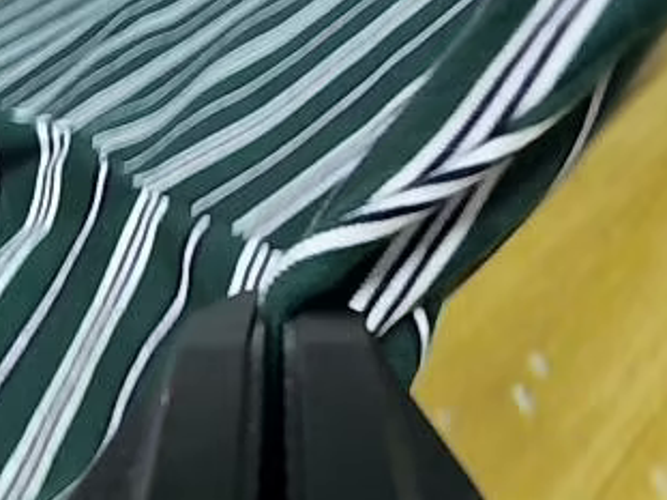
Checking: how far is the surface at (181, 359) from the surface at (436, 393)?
Around 5.5 centimetres

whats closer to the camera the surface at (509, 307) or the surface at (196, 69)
The surface at (509, 307)

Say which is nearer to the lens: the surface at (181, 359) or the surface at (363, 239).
The surface at (181, 359)

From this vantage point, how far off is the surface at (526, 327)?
Around 12.5 centimetres

